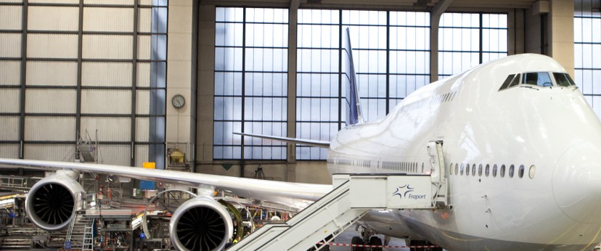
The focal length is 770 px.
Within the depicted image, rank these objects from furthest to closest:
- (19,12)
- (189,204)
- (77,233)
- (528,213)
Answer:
1. (19,12)
2. (77,233)
3. (189,204)
4. (528,213)

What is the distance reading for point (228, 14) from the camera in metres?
46.1

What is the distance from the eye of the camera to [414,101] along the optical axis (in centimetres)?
2000

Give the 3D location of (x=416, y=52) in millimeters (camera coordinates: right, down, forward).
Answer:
(6973, -4400, 46281)

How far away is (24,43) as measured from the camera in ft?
131

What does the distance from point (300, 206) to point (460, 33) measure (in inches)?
938

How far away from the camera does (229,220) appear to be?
2059cm

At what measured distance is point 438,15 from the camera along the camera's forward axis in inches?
1775

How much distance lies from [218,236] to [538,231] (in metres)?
11.6

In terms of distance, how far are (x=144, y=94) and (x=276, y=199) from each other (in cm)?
1874

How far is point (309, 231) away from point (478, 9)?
117 feet

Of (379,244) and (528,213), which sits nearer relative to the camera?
(528,213)

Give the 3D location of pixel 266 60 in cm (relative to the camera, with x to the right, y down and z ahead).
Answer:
(-196, -382, 4591)

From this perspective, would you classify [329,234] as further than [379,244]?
No

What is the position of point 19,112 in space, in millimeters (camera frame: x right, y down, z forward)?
(-13990, -616, 39919)

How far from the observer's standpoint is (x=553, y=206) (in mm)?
11100

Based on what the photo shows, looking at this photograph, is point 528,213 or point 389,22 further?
point 389,22

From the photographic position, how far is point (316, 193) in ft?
70.0

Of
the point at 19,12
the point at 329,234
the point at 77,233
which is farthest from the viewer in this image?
the point at 19,12

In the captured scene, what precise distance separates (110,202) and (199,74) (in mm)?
20976

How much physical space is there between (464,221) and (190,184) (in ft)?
36.5

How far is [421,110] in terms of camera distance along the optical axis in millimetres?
18325

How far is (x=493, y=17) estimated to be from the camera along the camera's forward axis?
154 feet
